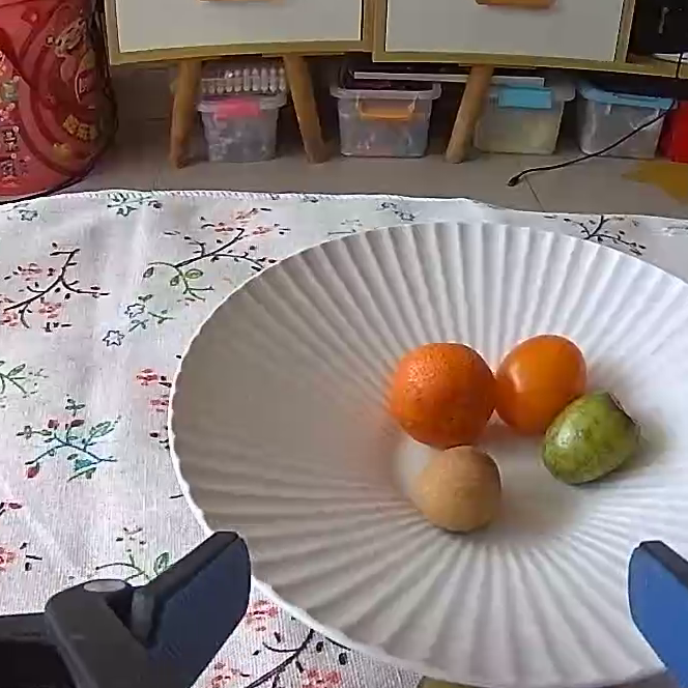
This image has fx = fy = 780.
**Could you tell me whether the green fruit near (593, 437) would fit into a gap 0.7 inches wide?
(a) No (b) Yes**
(a) No

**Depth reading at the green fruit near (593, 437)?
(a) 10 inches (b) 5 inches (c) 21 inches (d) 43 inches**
(a) 10 inches

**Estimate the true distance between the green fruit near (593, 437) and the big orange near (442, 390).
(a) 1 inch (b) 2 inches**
(b) 2 inches

